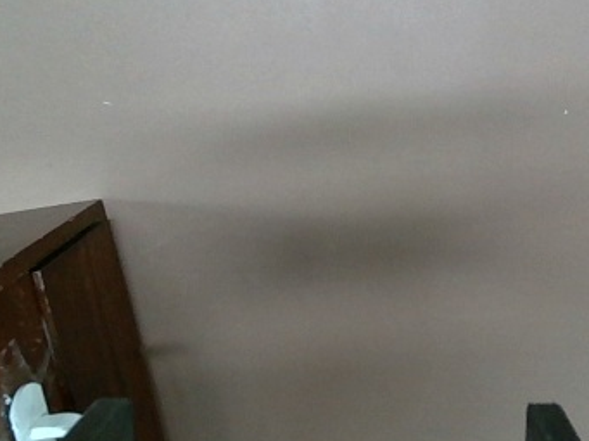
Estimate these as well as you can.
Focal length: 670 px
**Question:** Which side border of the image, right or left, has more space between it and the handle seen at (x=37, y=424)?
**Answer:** right

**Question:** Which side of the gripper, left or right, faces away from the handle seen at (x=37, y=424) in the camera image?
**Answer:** right

